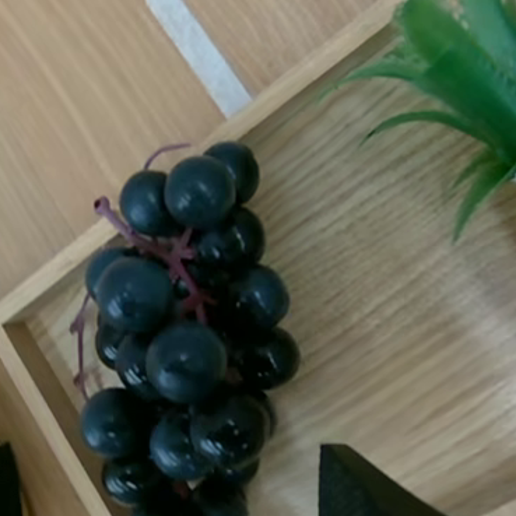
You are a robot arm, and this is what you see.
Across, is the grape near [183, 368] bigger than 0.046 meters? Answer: No
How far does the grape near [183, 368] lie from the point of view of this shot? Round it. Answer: 14 centimeters.
